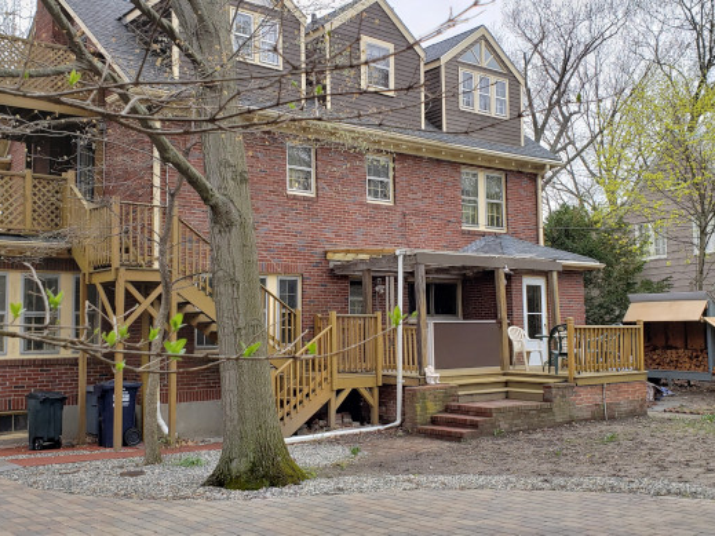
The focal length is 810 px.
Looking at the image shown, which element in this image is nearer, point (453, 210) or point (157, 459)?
point (157, 459)

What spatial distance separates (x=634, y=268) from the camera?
77.3ft

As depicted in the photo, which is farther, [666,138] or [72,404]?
[666,138]

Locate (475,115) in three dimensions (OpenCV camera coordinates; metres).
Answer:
(2.83, -3.65, 19.36)

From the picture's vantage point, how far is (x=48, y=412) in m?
12.8

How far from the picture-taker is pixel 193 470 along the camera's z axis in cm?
1019

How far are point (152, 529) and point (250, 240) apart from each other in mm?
3630

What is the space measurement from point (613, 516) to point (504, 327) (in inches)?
316

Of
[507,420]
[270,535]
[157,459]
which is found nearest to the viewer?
[270,535]

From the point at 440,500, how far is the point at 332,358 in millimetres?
6102

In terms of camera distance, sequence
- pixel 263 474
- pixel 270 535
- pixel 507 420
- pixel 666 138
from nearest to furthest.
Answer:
pixel 270 535
pixel 263 474
pixel 507 420
pixel 666 138

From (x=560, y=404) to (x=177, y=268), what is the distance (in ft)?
22.7

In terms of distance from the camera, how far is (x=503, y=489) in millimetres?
8805

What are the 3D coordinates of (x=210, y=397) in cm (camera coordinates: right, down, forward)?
(-260, 229, 1454)

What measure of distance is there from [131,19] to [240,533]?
12026 mm

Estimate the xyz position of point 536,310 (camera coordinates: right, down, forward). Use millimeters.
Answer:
(4177, 996, 18854)

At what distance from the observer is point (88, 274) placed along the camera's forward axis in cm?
1347

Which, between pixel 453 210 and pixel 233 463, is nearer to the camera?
pixel 233 463

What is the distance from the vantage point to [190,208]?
14.7 m

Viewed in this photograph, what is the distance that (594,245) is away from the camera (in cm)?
2273

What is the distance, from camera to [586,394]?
48.0 feet

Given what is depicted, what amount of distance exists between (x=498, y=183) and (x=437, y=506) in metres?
12.7

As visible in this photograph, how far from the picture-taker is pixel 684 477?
901 centimetres
